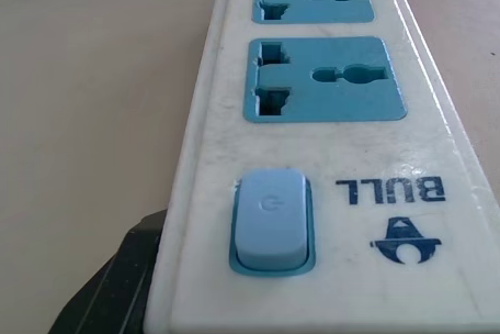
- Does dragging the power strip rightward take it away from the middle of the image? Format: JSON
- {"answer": "yes"}
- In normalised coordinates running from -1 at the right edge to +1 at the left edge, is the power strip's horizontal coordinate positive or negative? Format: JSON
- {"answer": "negative"}
